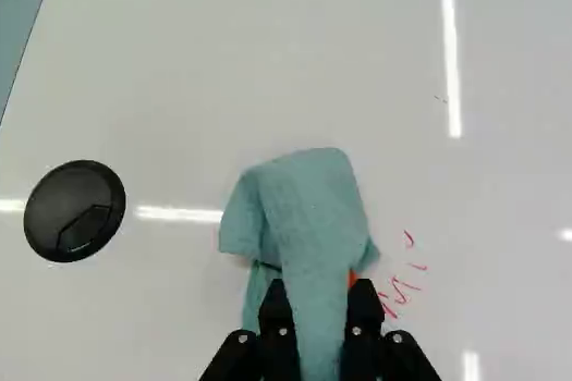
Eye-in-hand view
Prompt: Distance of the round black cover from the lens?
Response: 7.7 inches

